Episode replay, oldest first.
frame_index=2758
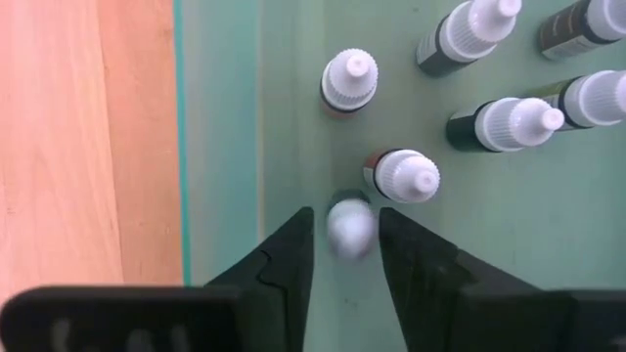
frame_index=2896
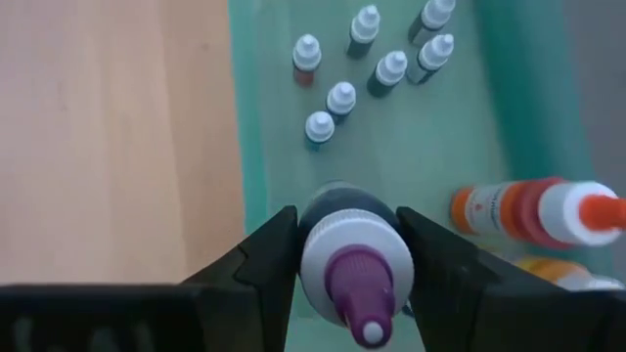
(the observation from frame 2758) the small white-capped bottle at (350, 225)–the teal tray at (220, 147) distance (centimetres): 6.6
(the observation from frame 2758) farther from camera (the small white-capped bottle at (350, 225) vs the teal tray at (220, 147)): teal tray
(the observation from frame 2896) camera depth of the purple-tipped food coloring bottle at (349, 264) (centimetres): 6.7
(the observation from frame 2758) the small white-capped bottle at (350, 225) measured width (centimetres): 1.5
